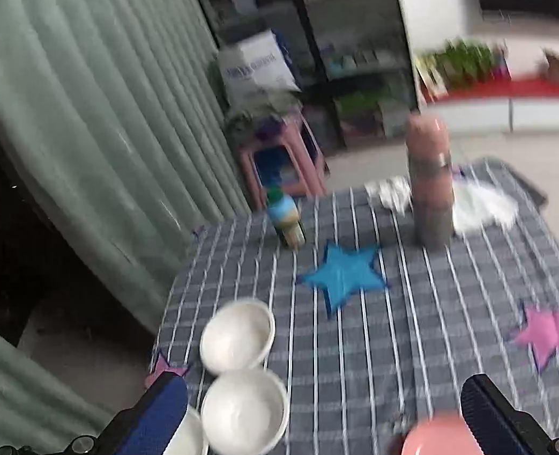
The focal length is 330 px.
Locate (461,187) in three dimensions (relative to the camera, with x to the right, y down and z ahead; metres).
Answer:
(0.389, -0.099, 0.636)

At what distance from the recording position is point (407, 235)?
606 millimetres

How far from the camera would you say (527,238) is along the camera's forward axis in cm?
49.6

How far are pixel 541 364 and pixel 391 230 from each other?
385 millimetres

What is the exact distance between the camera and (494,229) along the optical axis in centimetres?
54.4

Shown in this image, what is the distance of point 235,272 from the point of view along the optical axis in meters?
0.681

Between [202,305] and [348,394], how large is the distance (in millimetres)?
348

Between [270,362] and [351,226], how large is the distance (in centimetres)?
33.8

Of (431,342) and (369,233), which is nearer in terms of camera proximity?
(431,342)

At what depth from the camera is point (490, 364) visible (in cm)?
34.4

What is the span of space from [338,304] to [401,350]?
13.7cm

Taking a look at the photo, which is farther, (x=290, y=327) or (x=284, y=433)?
(x=290, y=327)

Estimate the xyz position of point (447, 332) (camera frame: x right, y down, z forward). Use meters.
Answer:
(0.240, 0.146, 0.410)

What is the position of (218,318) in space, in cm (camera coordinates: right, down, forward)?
(-11.0, 15.7, 55.6)

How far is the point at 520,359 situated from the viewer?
330 mm

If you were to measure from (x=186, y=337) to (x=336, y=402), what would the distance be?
1.024ft

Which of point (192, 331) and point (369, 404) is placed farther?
point (192, 331)

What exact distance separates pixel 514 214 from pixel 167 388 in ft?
2.261

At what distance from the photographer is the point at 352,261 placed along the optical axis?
0.593m

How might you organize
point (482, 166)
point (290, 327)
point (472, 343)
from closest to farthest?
1. point (472, 343)
2. point (290, 327)
3. point (482, 166)

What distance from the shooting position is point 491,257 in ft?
1.610

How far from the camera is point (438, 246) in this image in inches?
21.65

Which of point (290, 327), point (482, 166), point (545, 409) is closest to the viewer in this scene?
point (545, 409)
